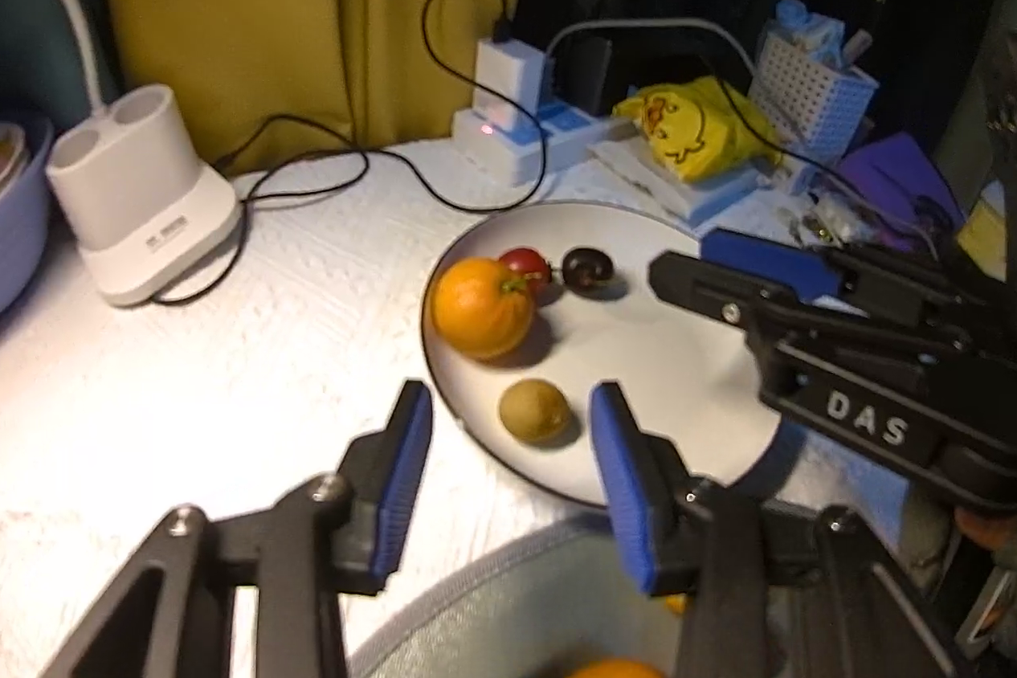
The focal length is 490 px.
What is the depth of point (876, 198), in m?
0.344
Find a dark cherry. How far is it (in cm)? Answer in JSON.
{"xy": [585, 267], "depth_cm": 24.8}
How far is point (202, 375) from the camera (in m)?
0.196
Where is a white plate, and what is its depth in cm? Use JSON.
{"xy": [688, 377], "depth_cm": 23.3}
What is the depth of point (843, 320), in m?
0.107
